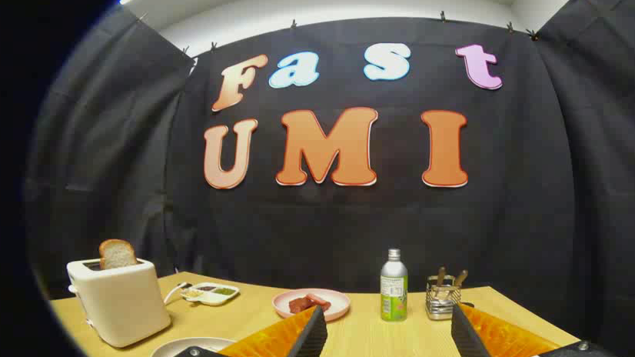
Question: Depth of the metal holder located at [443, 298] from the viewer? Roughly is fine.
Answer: 0.45m

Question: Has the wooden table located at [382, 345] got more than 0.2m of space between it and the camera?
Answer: Yes

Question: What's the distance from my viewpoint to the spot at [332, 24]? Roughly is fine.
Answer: 1.04m

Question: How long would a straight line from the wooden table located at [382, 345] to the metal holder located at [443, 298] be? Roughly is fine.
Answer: 0.20m

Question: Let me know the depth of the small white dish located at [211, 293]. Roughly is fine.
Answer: 0.63m

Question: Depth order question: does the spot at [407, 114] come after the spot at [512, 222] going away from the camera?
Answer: Yes

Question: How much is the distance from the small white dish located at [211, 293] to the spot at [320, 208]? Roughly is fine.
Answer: 0.50m

